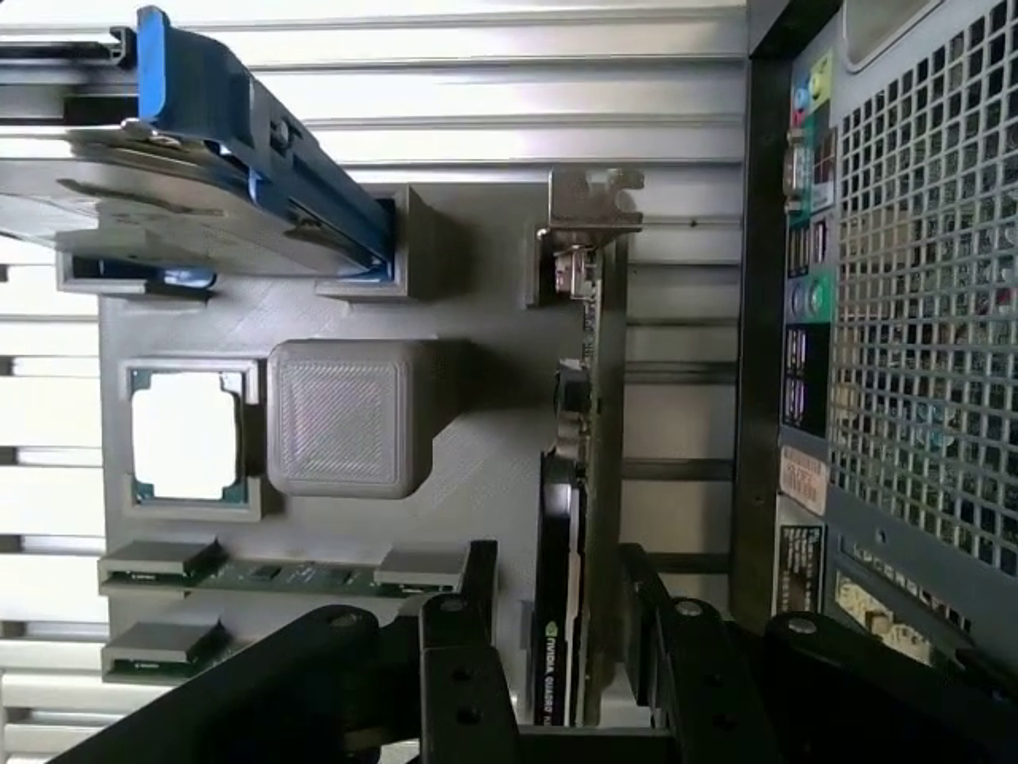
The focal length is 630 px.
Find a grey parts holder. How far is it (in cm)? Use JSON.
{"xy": [358, 406], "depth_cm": 11.2}
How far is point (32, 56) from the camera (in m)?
0.10
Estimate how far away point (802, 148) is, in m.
0.21
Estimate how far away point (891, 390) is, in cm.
16.1
